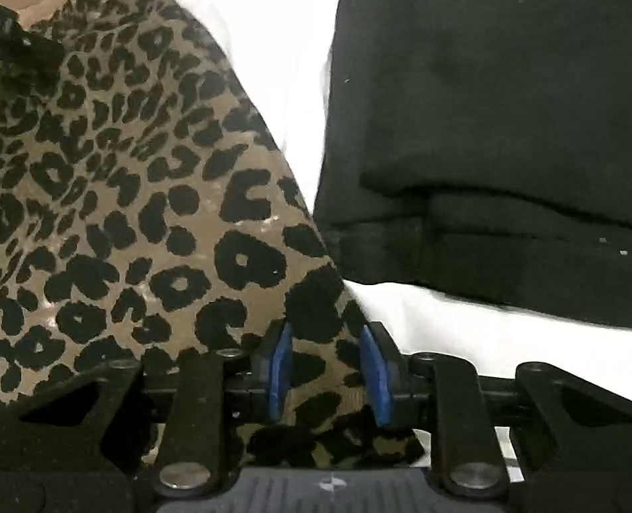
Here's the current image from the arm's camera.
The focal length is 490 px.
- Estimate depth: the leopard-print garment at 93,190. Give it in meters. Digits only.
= 0.275
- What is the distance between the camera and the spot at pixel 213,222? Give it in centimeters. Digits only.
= 23.5
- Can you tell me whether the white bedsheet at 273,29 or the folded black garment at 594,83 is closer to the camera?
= folded black garment
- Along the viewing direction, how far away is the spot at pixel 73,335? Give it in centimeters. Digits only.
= 23.4
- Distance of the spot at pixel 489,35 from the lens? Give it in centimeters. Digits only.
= 23.0
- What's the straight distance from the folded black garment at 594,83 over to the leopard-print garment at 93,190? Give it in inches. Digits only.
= 10.6
